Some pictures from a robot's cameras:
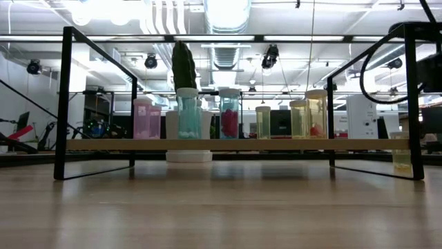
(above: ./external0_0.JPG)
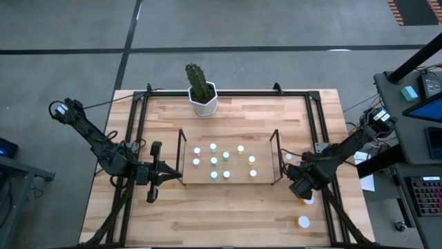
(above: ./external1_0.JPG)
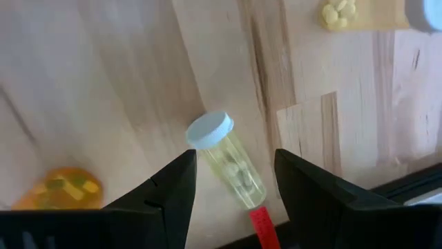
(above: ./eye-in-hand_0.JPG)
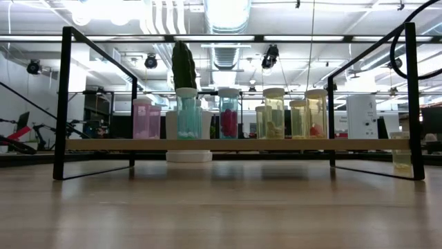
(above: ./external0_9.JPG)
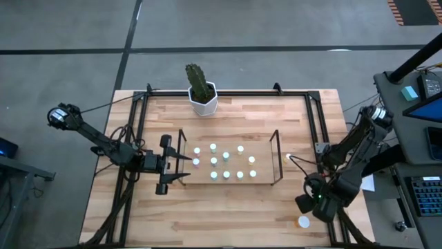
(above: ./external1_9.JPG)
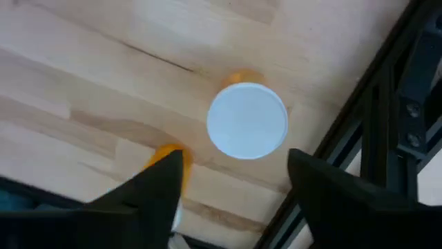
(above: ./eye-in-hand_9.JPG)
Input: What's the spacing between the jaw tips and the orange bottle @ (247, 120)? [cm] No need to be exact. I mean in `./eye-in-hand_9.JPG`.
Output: 3 cm
